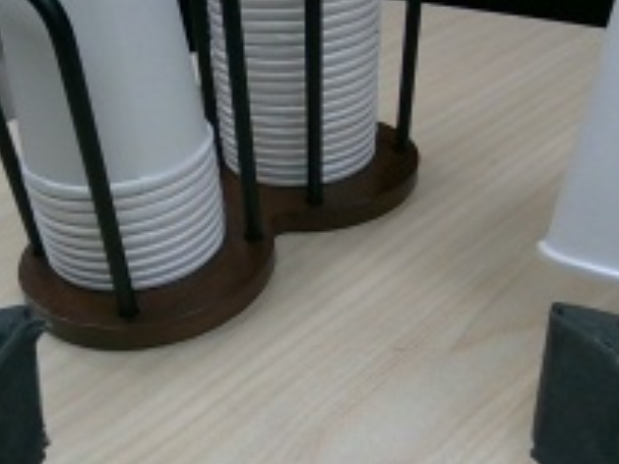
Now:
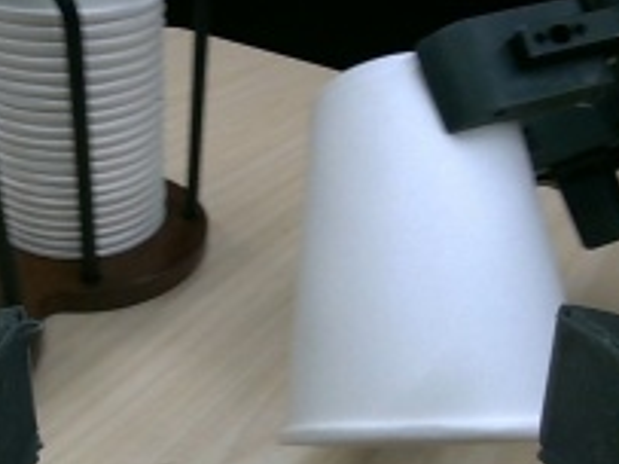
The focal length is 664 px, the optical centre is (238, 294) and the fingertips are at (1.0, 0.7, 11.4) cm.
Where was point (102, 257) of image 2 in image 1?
[324, 184]
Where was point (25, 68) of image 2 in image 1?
[266, 8]
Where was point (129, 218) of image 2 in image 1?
[350, 145]
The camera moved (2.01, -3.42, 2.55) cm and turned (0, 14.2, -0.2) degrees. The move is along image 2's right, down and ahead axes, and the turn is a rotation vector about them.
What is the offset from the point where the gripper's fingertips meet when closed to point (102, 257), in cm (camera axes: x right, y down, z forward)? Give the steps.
Same point in image 1: (324, 184)
Lens distortion: small
Corrected for the turn = (324, 184) rotated by (0, -14.2, 0.2) degrees = (159, 184)
Disparity in y = 184 - 257 = -73 px
Pixels from centre = 184 - 294 = -110 px
Depth = (focal length * move down - pixels from centre * move ahead) / disparity = (664 * (-3.42) - (-110) * 2.55) / (-73) = (-2270.88 - (-280.5)) / (-73) = -1990.38 / (-73) = 27.3 cm
Right of the camera = (x - centre x) * depth / focal length = (102 - 238) * 27.3 / 664 = -5.6 cm
Down from the camera = (y - centre y) * depth / focal length = (257 - 294) * 27.3 / 664 = -1.5 cm
From the fingertips = (right, down, depth) - fingertips = (-5.6, -1.5, 27.3) - (1.0, 0.7, 11.4) = (-6.6, -2.2, 15.9) cm
Between the fingers? no
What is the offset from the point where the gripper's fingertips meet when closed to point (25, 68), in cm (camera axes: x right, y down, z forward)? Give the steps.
Same point in image 1: (266, 8)
Lens distortion: small
Corrected for the turn = (266, 8) rotated by (0, -14.2, 0.2) degrees = (100, 2)
Disparity in x = 100 - 25 = 75 px
Pixels from centre = 100 - 238 = -138 px
Depth = (focal length * move right - pixels from centre * move ahead) / disparity = (664 * 2.01 - (-138) * 2.55) / 75 = (1334.64 - (-351.9)) / 75 = 1686.54 / 75 = 22.5 cm
Right of the camera = (x - centre x) * depth / focal length = (25 - 238) * 22.5 / 664 = -7.2 cm
Down from the camera = (y - centre y) * depth / focal length = (68 - 294) * 22.5 / 664 = -7.7 cm
From the fingertips = (right, down, depth) - fingertips = (-7.2, -7.7, 22.5) - (1.0, 0.7, 11.4) = (-8.2, -8.4, 11.1) cm
Between the fingers? no
